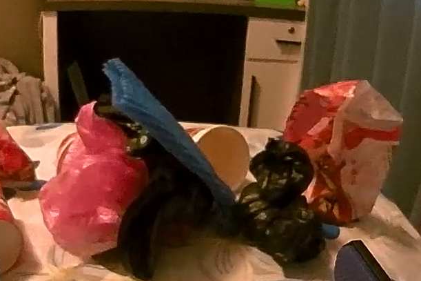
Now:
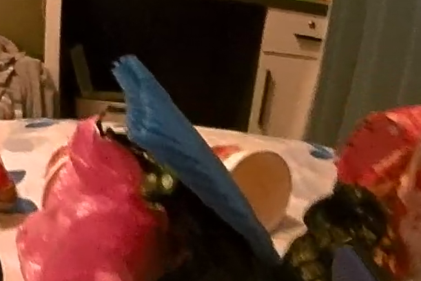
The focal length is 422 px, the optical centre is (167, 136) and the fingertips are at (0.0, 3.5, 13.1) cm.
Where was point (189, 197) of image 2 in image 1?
[159, 152]
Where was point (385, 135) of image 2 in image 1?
[316, 107]
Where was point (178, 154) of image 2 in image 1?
[148, 116]
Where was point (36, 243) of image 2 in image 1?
[53, 197]
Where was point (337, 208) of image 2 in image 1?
[273, 159]
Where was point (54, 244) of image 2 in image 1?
[68, 192]
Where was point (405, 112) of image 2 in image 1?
[329, 87]
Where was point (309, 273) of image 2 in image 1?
[255, 207]
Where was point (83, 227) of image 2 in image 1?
[87, 176]
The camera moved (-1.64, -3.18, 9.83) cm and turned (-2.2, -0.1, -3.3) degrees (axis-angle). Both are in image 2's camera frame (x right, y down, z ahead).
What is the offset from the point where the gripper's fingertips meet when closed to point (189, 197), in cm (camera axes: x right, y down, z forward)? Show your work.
Same point in image 1: (159, 152)
Lens distortion: small
Corrected for the turn = (159, 152) rotated by (2.2, 0.1, 3.3) degrees = (159, 135)
Disparity in y = 135 - 197 = -62 px
Pixels from centre = 135 - 136 = -1 px
Depth = (focal length * move down - pixels from centre * move ahead) / disparity = (422 * (-3.18) - (-1) * 9.83) / (-62) = (-1341.96 - (-9.83)) / (-62) = -1332.13 / (-62) = 21.5 cm
Right of the camera = (x - centre x) * depth / focal length = (189 - 167) * 21.5 / 422 = 1.1 cm
Down from the camera = (y - centre y) * depth / focal length = (197 - 136) * 21.5 / 422 = 3.1 cm
From the fingertips = (right, down, depth) - fingertips = (1.1, 3.1, 21.5) - (0.0, 3.5, 13.1) = (1.1, -0.4, 8.4) cm
Would closing now pinch that exact spot? no
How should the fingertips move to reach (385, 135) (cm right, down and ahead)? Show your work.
Same point in image 1: (316, 107)
Lens distortion: too large to triangulate
Depth by eye ~ 26.5 cm
Right of the camera ~ 15.2 cm
Down from the camera ~ -0.1 cm
From the fingertips = (right, down, depth) - fingertips = (15.2, -0.1, 26.5) - (0.0, 3.5, 13.1) = (15.2, -3.6, 13.4) cm
Would closing now pinch that exact spot? no
